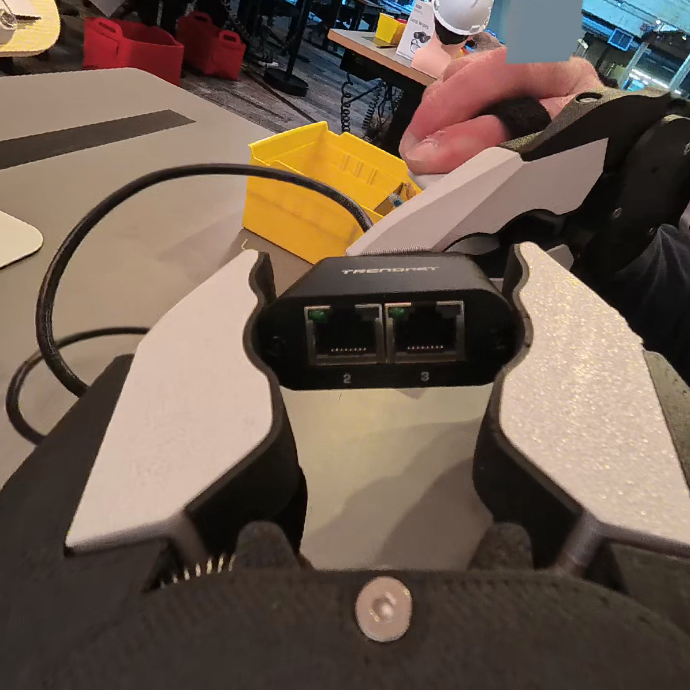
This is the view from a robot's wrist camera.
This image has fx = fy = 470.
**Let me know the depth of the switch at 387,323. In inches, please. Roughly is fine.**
The depth is 4in.

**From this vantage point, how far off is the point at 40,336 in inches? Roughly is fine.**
I'd estimate 12in.

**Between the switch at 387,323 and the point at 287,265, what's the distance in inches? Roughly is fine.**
approx 18in

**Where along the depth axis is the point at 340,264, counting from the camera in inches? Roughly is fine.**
Approximately 4in.

